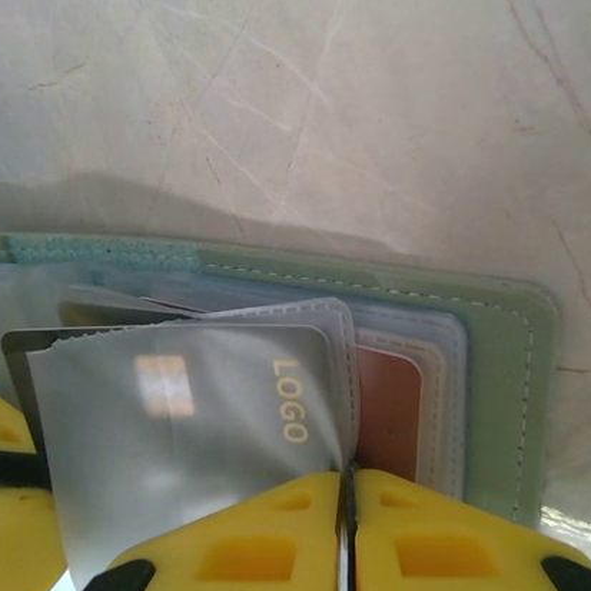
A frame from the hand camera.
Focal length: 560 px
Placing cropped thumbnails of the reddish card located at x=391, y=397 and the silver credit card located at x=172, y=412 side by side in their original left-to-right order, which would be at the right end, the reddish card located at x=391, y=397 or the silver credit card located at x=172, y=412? the reddish card
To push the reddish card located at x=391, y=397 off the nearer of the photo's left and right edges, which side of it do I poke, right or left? left
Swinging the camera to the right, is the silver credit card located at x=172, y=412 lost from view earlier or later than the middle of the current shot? earlier
